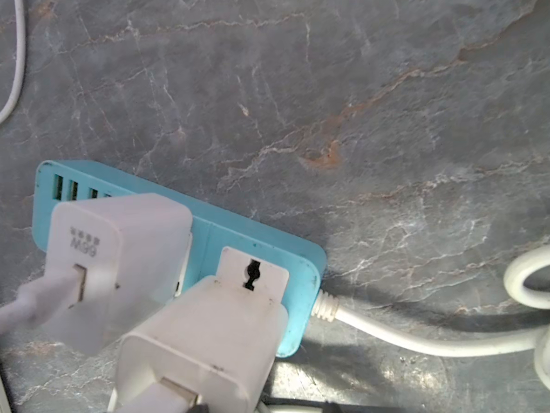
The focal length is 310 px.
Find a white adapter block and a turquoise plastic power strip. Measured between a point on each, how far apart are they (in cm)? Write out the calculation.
White adapter block: at (121, 238), depth ≈ 10.1 cm
Turquoise plastic power strip: at (71, 180), depth ≈ 15.4 cm
Gap across the image ≈ 5.6 cm
Depth gap = 15.4 - 10.1 = 5.3 cm
Total distance = √(gap across the image² + depth gap²) = √(5.6² + 5.3²) = 7.7 cm
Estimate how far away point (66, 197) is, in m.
0.16
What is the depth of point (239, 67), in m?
0.15
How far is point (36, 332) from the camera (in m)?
0.23
